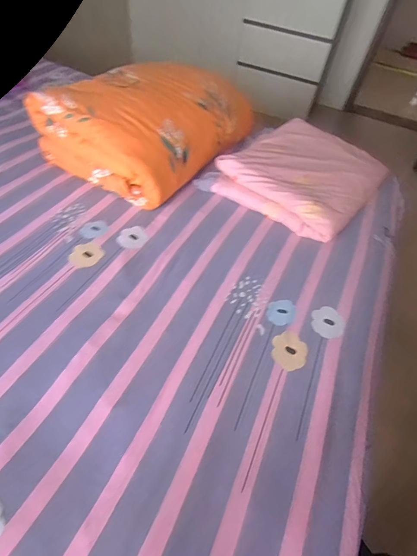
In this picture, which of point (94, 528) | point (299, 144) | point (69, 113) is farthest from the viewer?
point (299, 144)

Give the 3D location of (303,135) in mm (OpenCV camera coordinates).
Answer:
(356, -532, 1157)

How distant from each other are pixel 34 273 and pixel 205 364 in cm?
55.9

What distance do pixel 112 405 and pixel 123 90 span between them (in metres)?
0.895

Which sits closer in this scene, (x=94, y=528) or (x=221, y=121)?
(x=94, y=528)

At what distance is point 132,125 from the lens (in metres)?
0.885

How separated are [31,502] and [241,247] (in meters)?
0.699

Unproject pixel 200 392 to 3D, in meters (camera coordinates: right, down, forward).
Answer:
(-0.015, 0.229, 0.617)

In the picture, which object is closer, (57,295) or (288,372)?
(288,372)

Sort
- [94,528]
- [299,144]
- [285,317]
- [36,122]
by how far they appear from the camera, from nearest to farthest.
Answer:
[94,528], [285,317], [36,122], [299,144]

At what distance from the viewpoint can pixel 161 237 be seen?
0.875 meters

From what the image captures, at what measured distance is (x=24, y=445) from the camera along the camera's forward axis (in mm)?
519

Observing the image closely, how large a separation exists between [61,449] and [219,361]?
1.077 ft

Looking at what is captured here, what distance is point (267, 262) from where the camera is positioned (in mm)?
857

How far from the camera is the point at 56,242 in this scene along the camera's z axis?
86.9 centimetres

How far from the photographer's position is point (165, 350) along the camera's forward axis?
677 mm

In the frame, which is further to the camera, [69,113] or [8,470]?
[69,113]

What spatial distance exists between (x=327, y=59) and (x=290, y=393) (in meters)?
2.575

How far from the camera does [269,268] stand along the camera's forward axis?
84.7 cm

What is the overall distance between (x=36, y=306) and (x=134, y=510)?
0.472 meters

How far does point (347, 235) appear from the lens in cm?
93.1

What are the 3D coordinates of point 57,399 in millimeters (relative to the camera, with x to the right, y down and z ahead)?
(-277, 223, 568)

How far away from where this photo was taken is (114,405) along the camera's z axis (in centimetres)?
57.3
